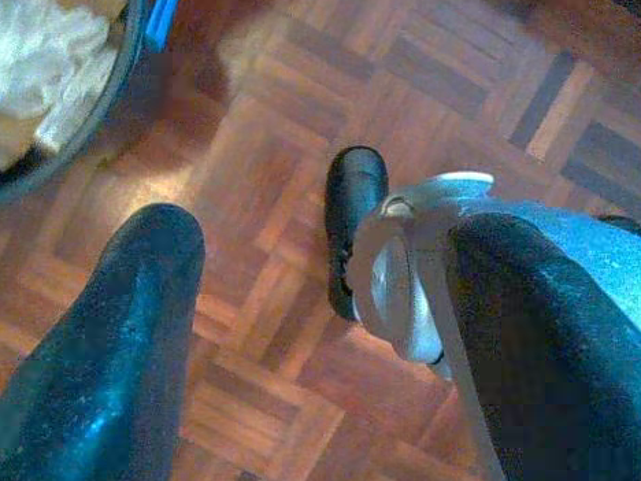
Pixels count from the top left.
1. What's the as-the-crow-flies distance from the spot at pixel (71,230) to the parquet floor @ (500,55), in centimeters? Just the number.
52.7
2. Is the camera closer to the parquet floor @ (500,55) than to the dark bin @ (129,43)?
no
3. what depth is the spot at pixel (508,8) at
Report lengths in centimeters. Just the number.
61.7
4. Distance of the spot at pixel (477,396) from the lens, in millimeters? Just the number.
96
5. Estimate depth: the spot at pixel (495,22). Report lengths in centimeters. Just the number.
61.7
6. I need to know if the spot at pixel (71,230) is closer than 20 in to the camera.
no
